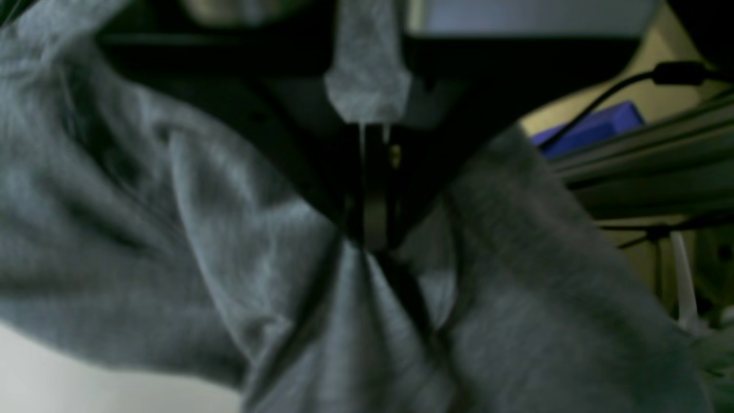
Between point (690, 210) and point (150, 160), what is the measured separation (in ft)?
1.21

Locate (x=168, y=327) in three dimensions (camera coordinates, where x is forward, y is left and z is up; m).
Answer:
(0.131, 0.083, -0.050)

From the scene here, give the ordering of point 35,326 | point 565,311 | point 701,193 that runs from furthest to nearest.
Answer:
point 701,193
point 565,311
point 35,326

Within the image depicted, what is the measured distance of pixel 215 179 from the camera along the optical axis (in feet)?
0.45

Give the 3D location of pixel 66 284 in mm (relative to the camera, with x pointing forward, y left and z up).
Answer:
(125, 122, -31)

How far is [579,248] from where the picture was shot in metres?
0.19

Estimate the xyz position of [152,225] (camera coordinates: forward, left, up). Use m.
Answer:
(0.136, 0.094, -0.008)

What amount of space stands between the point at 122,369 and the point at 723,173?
37.9 cm

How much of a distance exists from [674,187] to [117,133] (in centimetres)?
37.3

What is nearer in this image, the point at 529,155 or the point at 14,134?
the point at 14,134

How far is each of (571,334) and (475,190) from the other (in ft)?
0.34

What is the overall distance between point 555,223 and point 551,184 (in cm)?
2.4

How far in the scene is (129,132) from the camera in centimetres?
13.4

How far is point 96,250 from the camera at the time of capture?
13.1cm

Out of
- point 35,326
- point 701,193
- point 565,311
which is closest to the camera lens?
point 35,326

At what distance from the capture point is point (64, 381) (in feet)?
0.42

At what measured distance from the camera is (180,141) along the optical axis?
13.4 centimetres

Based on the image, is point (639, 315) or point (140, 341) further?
point (639, 315)

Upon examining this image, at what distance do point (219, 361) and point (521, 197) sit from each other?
0.595 feet

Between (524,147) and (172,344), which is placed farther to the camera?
(524,147)

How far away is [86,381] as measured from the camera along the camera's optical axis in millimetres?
129

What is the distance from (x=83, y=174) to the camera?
0.426 ft

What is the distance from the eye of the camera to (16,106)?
12.6 cm
